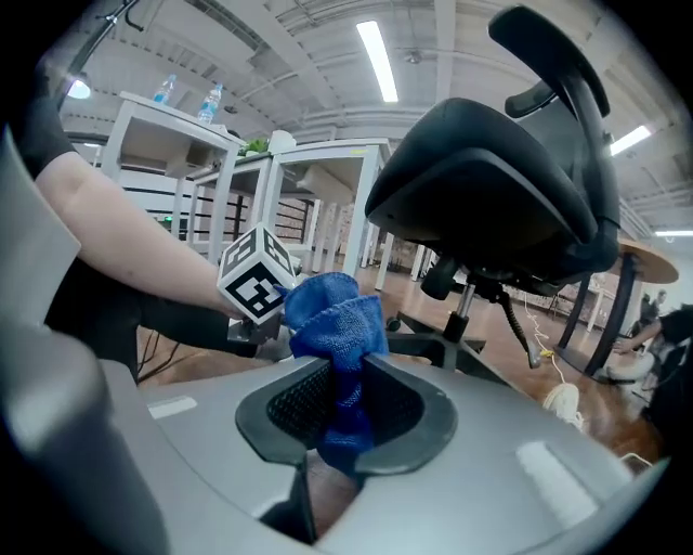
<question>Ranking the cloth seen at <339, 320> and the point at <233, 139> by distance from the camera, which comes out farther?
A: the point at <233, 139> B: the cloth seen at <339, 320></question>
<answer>A</answer>
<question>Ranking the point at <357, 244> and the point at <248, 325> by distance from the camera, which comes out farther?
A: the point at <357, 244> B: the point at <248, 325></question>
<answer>A</answer>
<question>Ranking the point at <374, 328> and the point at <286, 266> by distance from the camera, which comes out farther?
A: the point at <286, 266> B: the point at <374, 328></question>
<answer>A</answer>
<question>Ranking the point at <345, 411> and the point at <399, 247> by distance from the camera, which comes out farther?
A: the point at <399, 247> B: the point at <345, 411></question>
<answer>A</answer>
